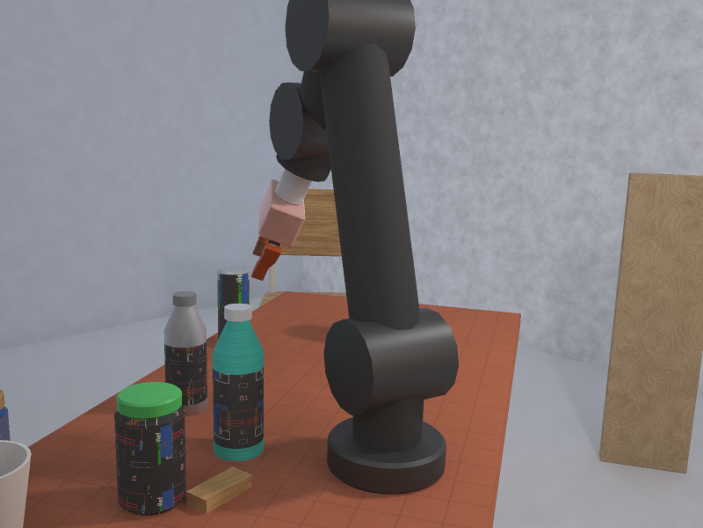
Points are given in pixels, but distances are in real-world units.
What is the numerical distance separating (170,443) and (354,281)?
0.244m

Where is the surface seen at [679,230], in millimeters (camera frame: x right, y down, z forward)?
(1009, -104, 2101)

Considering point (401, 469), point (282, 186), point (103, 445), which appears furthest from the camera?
point (282, 186)

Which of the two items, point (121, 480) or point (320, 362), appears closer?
point (121, 480)

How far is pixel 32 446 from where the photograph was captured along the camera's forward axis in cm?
79.1

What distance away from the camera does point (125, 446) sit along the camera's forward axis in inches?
25.29

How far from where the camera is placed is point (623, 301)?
2.183 metres

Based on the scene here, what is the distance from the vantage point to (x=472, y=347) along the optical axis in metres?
1.202

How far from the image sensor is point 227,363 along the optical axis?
2.458ft

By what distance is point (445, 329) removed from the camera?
0.735 metres

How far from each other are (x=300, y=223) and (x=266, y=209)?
0.176 ft

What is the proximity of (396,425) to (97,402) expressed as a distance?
223.0cm

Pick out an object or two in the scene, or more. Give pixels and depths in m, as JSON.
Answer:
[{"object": "jar", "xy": [150, 448], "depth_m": 0.640}, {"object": "bottle", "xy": [186, 353], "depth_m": 0.868}, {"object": "block", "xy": [219, 489], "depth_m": 0.682}]

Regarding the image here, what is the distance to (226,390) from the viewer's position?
755 millimetres

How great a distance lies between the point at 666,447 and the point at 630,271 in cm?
59.6

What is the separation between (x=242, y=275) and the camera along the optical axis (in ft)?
3.712

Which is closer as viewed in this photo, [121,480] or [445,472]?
[121,480]

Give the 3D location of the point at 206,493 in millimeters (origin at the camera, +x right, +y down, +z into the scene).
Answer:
(-144, 226, 675)
